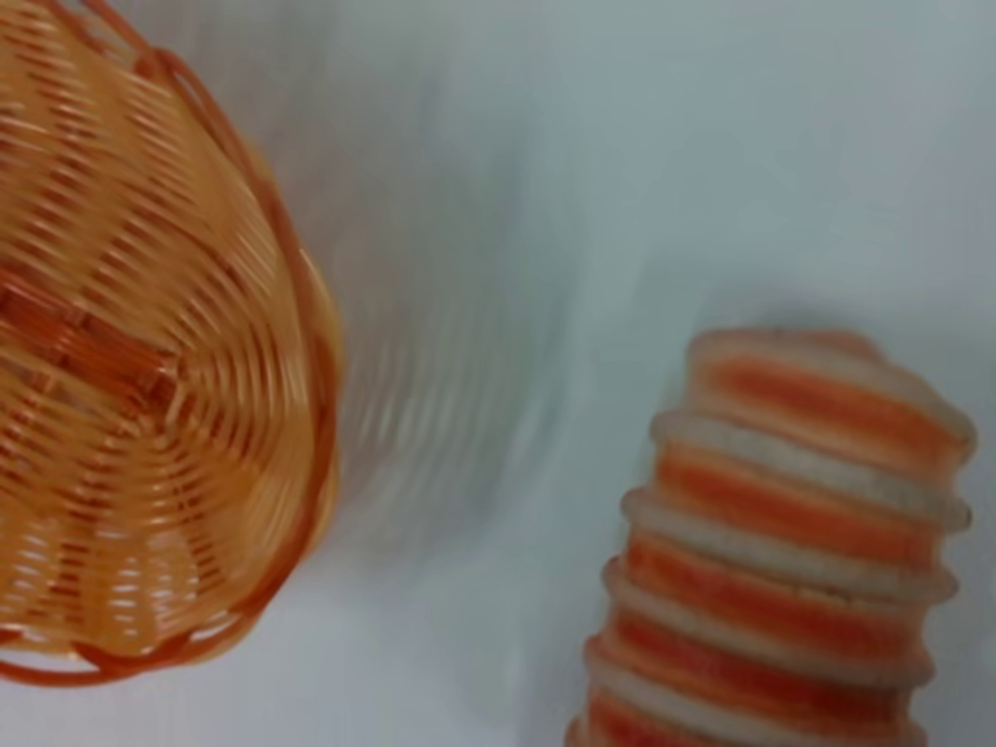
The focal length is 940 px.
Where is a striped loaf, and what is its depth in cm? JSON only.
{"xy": [775, 579], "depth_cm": 16.5}
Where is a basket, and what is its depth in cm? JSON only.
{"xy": [171, 354], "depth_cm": 21.4}
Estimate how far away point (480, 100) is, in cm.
21.5
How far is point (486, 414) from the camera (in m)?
0.212
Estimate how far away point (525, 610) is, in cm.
20.8
